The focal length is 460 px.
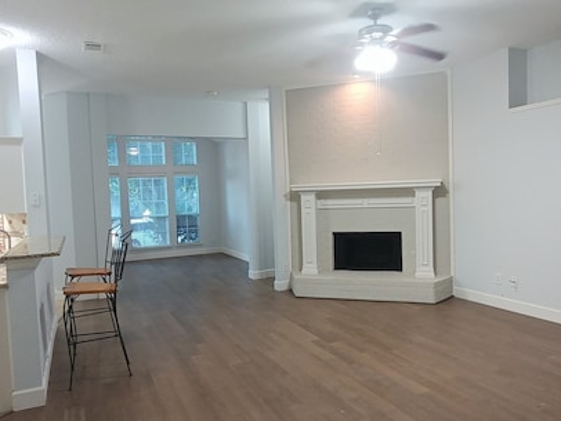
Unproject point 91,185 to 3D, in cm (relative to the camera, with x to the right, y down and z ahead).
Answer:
(-246, -32, 600)

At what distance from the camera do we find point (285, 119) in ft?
19.6

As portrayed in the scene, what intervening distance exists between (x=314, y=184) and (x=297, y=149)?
1.67 feet

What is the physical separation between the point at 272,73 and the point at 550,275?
3543 millimetres

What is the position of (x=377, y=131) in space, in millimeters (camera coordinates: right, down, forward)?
(1198, -964, 5676)

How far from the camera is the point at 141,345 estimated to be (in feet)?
13.6

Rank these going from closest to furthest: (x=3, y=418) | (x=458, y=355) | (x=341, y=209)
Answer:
(x=3, y=418) < (x=458, y=355) < (x=341, y=209)

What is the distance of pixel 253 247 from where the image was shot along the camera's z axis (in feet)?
23.1

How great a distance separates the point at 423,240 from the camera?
5.37m

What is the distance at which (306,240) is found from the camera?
5837 millimetres

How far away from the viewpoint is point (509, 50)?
462cm

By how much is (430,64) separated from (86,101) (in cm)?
427

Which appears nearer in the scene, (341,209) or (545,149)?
(545,149)

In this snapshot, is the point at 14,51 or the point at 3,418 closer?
the point at 3,418

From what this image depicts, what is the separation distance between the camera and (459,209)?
5340mm

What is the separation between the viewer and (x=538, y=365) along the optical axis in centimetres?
336

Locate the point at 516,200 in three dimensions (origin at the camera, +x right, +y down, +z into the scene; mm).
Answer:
(2386, -95, 4666)

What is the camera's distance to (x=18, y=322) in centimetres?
295

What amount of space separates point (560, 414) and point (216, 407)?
2.06 m

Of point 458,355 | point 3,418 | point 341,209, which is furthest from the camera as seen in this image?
point 341,209

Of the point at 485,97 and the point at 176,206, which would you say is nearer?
the point at 485,97

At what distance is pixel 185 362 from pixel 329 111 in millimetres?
3560

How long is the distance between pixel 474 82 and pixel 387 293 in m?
2.53
